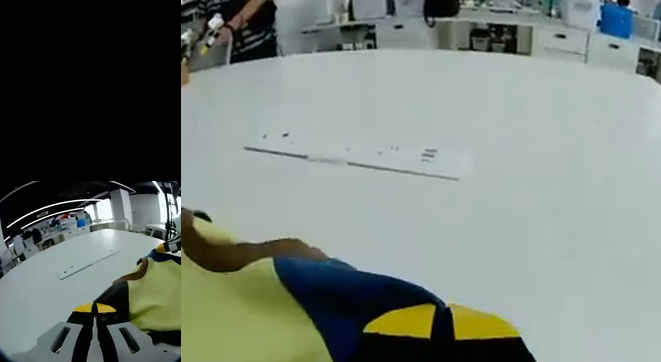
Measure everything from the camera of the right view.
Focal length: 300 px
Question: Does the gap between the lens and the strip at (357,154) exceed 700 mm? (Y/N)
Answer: N

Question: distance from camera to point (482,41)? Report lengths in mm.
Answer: Depth: 4118 mm.

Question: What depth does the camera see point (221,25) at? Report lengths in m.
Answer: The camera is 0.998 m from point (221,25).

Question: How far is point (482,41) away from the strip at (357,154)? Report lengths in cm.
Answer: Looks like 445.6 cm.

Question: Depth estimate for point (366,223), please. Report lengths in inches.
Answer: Its depth is about 9.1 in.

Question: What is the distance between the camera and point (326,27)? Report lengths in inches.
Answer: It's 86.4 in away.

